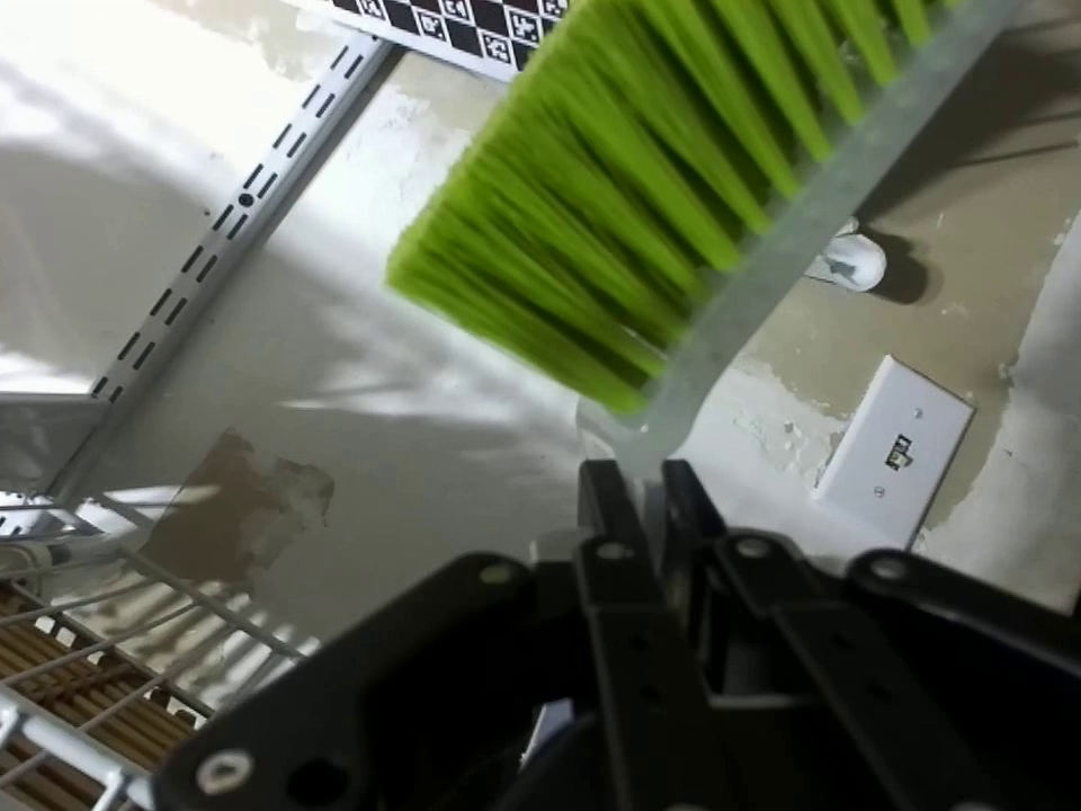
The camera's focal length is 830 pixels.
Let's figure out how wide the switch plate is. Use centimeters. Just the number.
6.9
Before I go further, how long is the switch plate? Use centimeters. Just the number.
11.1
How far away from the viewer does the switch plate sit? Use centimeters. Just the number.
53.3
